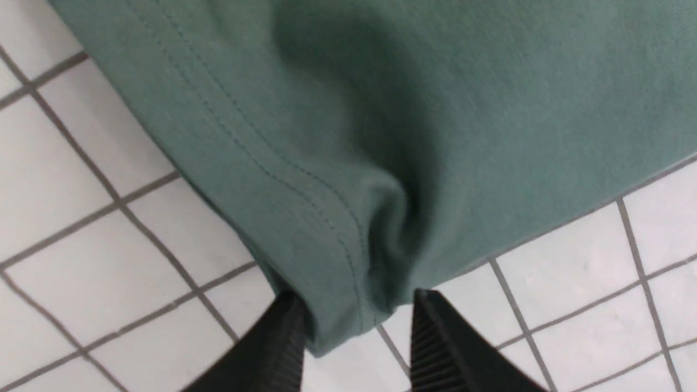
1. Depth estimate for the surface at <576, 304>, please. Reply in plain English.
Measured from the camera, the surface at <576, 304> is 18.8 cm away.
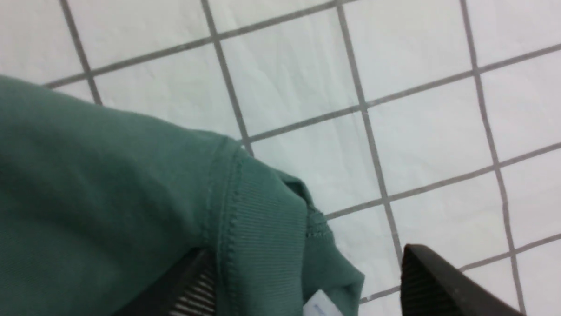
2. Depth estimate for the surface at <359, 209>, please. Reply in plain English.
Measured from the camera, the surface at <359, 209> is 17.4 cm away.
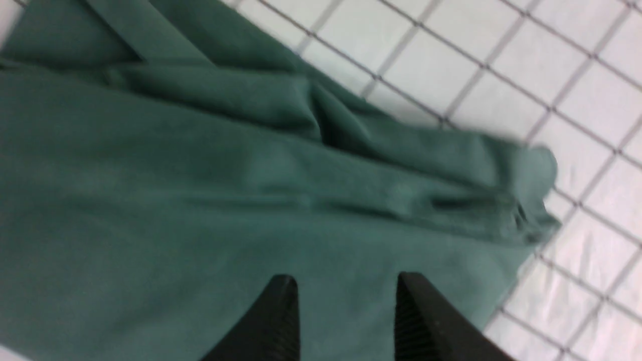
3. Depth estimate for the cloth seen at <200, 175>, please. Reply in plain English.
Measured from the camera, the cloth seen at <200, 175> is 22.5 cm away.
